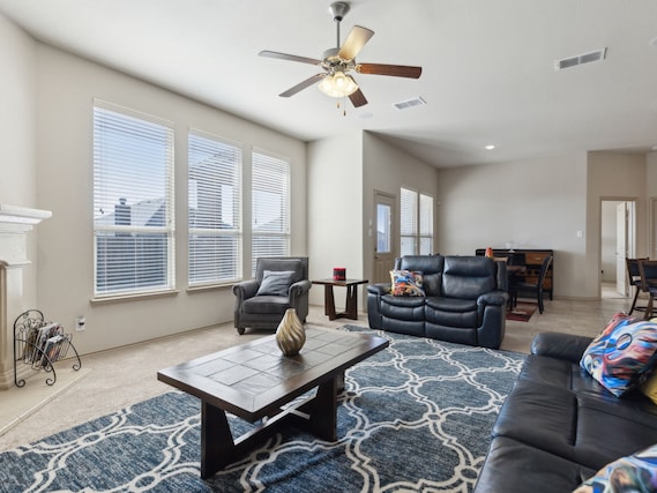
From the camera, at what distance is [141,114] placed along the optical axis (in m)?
3.89

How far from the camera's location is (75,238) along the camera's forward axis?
339cm

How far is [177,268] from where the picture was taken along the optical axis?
14.0 ft

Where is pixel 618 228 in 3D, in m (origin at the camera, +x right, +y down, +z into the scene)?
(6.87, -0.44, 8.18)

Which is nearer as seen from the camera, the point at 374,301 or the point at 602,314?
the point at 374,301

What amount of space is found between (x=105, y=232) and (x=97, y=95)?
1.41m

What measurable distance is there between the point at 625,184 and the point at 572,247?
1.63 m

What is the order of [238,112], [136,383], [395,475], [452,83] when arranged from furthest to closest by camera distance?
[238,112], [452,83], [136,383], [395,475]

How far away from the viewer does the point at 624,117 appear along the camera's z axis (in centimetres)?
497

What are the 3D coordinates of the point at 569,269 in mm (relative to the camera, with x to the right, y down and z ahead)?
(4944, 474, 7061)

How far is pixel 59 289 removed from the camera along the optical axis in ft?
10.8

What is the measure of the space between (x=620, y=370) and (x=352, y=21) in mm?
2983

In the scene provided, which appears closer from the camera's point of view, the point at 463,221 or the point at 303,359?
the point at 303,359

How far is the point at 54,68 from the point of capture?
10.7 feet

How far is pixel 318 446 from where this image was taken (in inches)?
76.1

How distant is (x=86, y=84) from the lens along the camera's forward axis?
3.44 meters

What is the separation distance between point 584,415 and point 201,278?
4202 millimetres

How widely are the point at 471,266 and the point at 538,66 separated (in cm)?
226

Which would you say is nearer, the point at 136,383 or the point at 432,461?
the point at 432,461

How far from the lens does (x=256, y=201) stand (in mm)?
5361

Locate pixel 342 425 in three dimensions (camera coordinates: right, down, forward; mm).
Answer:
(86, 1116, 2141)

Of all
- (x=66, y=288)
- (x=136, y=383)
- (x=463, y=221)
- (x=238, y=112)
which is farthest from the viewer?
(x=463, y=221)

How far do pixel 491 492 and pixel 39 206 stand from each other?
3.98 meters
